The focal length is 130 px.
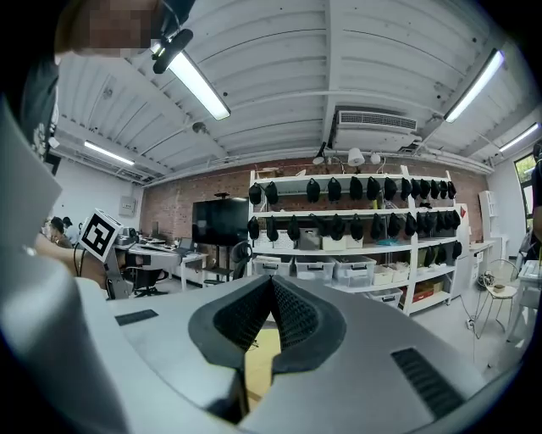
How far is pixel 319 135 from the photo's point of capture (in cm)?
203.3

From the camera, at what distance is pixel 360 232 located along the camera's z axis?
3.843 ft

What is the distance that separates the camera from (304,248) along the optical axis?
133.0 cm

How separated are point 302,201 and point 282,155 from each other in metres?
0.91

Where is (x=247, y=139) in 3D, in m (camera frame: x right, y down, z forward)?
(-0.453, -1.410, 2.244)

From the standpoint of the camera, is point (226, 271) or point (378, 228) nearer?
point (378, 228)

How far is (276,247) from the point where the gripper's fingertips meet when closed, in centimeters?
137.9

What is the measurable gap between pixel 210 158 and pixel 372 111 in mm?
3289

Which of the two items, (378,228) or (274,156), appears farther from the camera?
(274,156)

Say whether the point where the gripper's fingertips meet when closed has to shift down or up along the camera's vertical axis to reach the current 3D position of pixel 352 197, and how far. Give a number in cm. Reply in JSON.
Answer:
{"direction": "up", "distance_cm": 22.1}

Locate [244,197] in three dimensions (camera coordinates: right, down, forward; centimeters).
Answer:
(-39.9, -22.4, 185.9)

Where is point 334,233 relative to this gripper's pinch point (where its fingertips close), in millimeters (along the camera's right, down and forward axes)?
(644, 152, 1097)

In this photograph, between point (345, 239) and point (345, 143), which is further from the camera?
point (345, 143)

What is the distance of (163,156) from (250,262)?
3.36m

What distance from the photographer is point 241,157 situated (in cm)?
240.4

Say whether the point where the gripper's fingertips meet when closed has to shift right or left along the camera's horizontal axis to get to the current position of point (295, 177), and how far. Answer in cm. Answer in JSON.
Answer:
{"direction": "right", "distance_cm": 29.9}

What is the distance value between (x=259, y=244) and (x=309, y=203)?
3.444ft

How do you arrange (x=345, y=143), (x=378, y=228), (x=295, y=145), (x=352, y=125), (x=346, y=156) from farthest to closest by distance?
1. (x=295, y=145)
2. (x=346, y=156)
3. (x=345, y=143)
4. (x=352, y=125)
5. (x=378, y=228)

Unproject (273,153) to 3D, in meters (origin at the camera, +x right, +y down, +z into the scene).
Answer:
(0.031, -1.090, 2.205)

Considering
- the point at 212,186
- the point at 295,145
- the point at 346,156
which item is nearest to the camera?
the point at 346,156

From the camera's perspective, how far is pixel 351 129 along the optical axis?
1.45m

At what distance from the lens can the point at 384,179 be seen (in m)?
1.19

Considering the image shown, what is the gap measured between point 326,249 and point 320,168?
4.758ft

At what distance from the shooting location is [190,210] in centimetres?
271.1

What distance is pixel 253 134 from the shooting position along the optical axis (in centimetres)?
210.0

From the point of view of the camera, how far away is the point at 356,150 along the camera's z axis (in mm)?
1345

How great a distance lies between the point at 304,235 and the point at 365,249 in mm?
693
